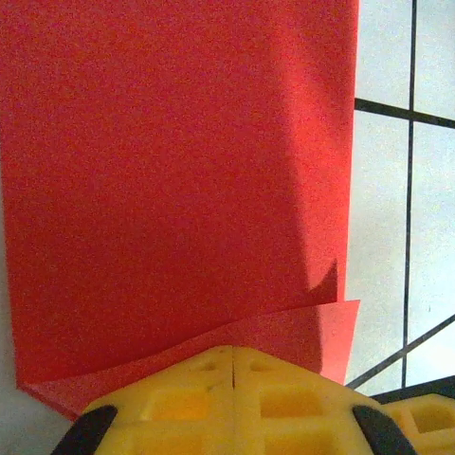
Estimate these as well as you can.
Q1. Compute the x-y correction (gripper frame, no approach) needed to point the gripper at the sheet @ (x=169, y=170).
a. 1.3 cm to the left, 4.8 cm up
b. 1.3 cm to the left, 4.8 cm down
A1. a.

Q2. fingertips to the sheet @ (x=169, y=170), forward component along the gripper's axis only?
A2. 0.8 cm

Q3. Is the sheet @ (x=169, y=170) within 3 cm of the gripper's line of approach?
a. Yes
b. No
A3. b.

